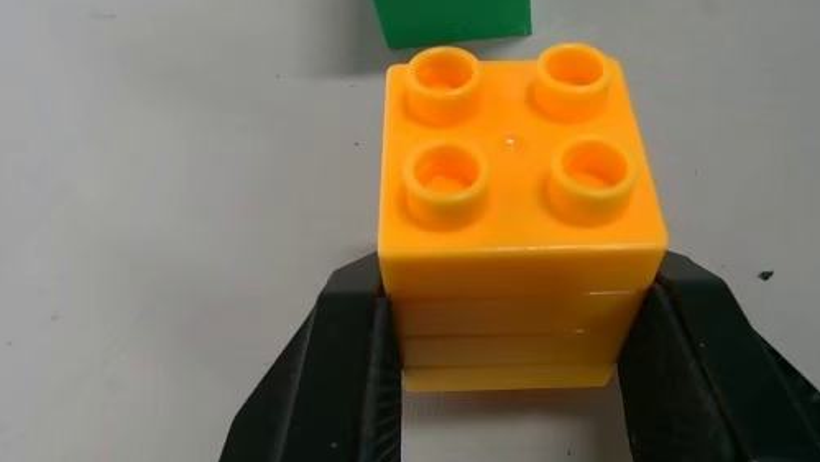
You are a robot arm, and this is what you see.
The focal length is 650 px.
<question>Give an estimate of the overall length of the orange cube at [520, 217]. (Unit: cm)</question>
<answer>4.7cm</answer>
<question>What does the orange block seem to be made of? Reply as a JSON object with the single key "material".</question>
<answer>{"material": "plastic"}</answer>
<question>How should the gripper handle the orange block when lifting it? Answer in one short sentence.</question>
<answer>Keep a firm, even grip on its two opposite flat sides and lift it straight up.</answer>
<question>Any idea how wide the orange cube at [520, 217] is in cm?</question>
<answer>3.3cm</answer>
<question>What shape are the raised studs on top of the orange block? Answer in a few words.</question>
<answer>Short, hollow round cylinders</answer>
